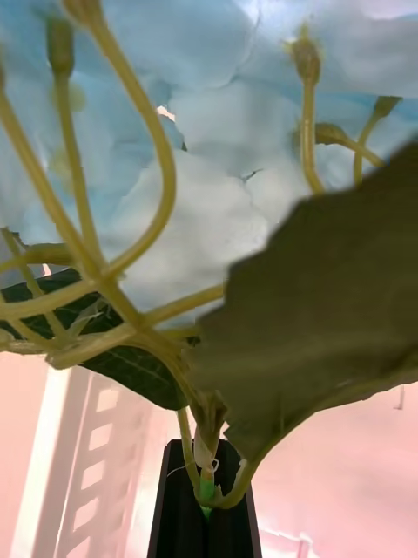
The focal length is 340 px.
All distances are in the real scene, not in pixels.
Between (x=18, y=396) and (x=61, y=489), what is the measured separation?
0.17 metres

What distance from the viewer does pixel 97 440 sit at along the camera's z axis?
0.23 m

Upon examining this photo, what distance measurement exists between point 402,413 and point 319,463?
0.225 ft

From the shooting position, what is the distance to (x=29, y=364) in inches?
13.30

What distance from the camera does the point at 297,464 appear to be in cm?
25.0

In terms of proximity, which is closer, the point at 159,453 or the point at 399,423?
the point at 399,423

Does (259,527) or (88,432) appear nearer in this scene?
(88,432)

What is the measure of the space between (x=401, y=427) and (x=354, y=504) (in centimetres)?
6.3

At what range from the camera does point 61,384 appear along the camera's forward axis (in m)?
0.20

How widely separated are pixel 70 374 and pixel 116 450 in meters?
0.09

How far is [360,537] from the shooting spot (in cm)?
23.1

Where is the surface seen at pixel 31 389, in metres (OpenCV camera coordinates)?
(-0.172, 0.108, 0.333)

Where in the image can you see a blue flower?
[219, 219]

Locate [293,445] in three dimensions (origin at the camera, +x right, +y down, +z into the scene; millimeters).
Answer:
(65, 123, 253)

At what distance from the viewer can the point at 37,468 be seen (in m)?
0.20

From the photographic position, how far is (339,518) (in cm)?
23.6

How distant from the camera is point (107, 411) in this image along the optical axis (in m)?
0.24

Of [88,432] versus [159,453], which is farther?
[159,453]
